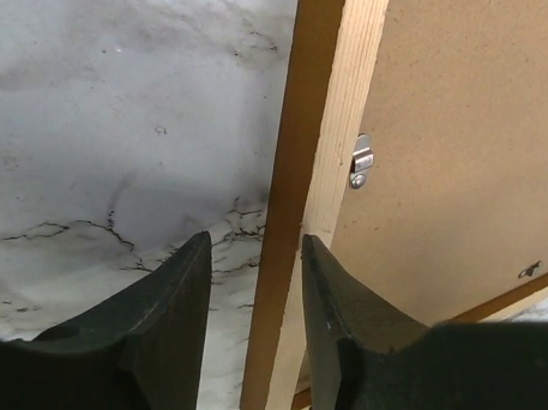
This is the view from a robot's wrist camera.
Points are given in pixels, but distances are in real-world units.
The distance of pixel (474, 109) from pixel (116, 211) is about 13.7 cm.
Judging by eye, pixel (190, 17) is 11.5 cm from the camera.
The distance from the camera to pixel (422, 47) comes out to 14.8 cm.
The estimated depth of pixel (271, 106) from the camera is 14.3 cm.
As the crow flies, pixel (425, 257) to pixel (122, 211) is 14.8 cm.
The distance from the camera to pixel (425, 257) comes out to 22.6 cm.
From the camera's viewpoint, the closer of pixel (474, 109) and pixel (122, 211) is pixel (122, 211).
